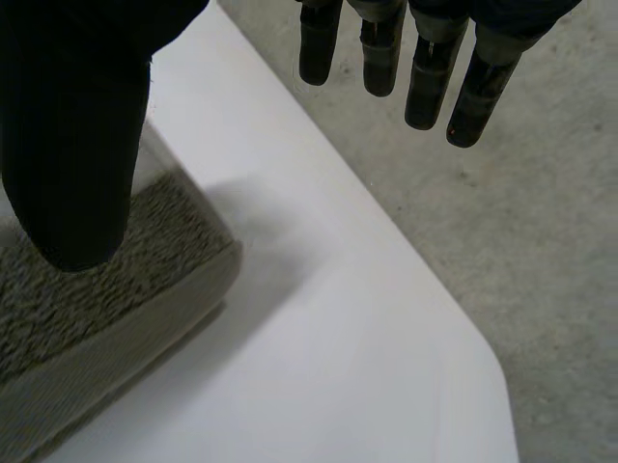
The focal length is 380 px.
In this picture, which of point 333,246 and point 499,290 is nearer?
point 333,246

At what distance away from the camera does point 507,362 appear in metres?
0.523

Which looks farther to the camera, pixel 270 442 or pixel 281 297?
pixel 281 297

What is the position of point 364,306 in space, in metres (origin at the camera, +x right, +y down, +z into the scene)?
(0.050, 0.066, 0.324)

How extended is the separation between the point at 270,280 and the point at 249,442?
0.332ft

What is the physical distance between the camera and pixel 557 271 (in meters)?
0.470

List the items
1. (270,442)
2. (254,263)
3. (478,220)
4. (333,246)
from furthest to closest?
(478,220)
(333,246)
(254,263)
(270,442)

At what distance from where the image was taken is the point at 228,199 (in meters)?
0.263

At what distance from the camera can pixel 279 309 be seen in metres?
0.237

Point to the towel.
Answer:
(87,298)

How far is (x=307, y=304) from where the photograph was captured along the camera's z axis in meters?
0.262

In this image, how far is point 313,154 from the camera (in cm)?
45.1

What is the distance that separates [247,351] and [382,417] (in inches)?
4.50

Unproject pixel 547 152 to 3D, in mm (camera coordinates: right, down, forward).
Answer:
(283, -88, 440)

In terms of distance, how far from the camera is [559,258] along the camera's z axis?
1.526 feet

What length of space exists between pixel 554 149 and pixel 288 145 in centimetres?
30.8

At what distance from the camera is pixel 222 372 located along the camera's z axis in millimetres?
180

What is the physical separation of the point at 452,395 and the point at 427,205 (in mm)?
245
